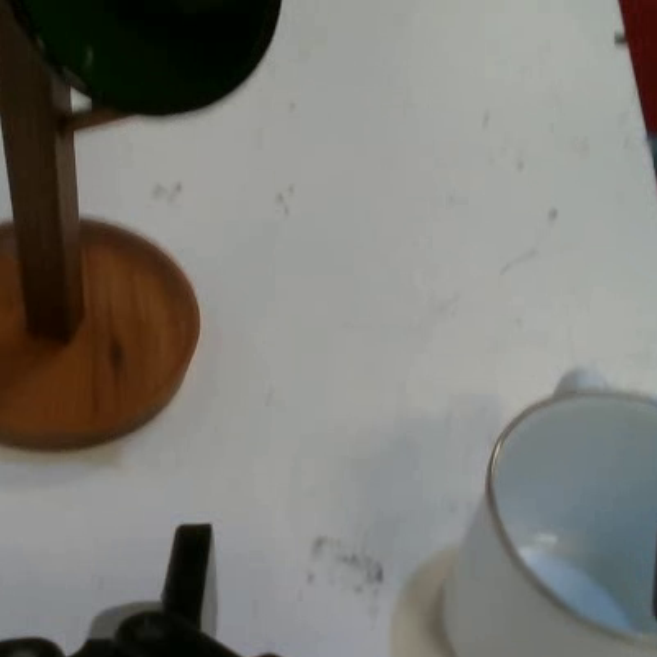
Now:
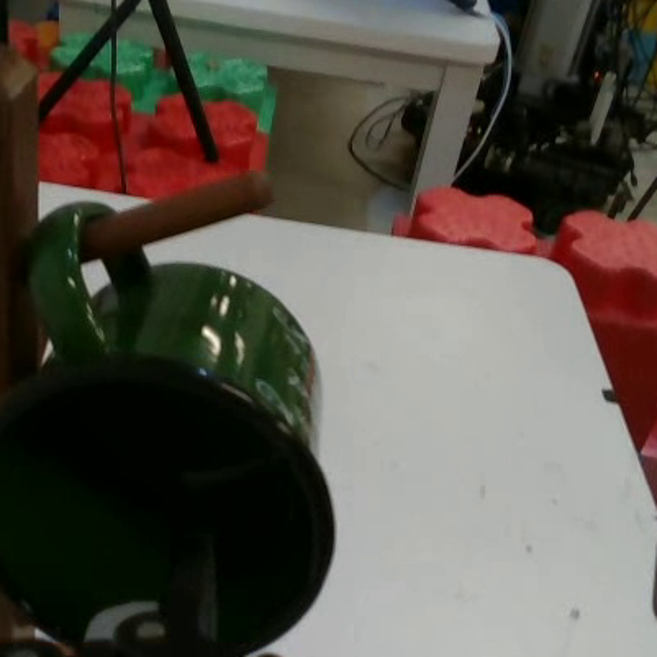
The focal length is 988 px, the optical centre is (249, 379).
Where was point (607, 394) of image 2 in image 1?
[618, 38]
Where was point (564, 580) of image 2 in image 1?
[549, 190]
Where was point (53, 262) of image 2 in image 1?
out of view
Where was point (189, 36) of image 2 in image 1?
out of view
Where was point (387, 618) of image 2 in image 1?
[386, 217]
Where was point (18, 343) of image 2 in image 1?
out of view
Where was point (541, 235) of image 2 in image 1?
out of view
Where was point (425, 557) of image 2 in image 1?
[425, 172]
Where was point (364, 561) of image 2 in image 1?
[370, 174]
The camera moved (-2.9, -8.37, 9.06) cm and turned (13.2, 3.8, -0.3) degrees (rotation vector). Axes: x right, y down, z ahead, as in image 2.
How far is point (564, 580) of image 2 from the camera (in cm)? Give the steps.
Same point in image 1: (549, 190)
Lens distortion: small
Corrected for the turn = (549, 190) rotated by (-13.2, -3.8, 0.3) degrees = (475, 423)
Disparity in y = 423 − 580 = -157 px
Pixels from centre = 423 − 379 = 44 px
Depth = (focal length × move down − pixels from centre × move ahead) / disparity = (988 × (-8.37) − 44 × 9.06) / (-157) = (-8269.56 − 398.64) / (-157) = -8668.2 / (-157) = 55.2 cm
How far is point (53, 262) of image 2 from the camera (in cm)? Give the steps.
Same point in image 1: out of view, so can't triangulate
Depth by eye ≈ 22.4 cm
